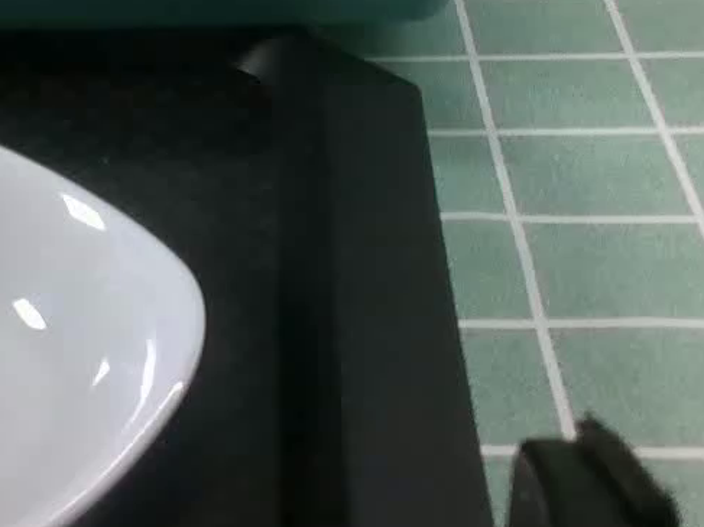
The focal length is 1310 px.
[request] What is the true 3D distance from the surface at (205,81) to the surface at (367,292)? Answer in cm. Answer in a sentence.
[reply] The surface at (367,292) lies at a distance from the surface at (205,81) of about 12.4 cm.
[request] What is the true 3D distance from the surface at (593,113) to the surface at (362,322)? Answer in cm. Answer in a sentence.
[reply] The surface at (362,322) lies at a distance from the surface at (593,113) of about 13.3 cm.
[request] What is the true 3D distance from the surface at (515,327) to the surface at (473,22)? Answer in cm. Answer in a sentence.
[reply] The surface at (473,22) lies at a distance from the surface at (515,327) of about 13.3 cm.
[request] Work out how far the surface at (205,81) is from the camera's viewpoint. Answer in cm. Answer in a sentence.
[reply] The surface at (205,81) lies at roughly 38.6 cm from the camera.
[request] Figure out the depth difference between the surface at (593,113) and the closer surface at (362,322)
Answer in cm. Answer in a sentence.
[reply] The distance from the camera to the surface at (593,113) minus the distance to the surface at (362,322) comes out to 10.1 cm.
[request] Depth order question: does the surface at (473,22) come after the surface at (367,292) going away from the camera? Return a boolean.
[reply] True
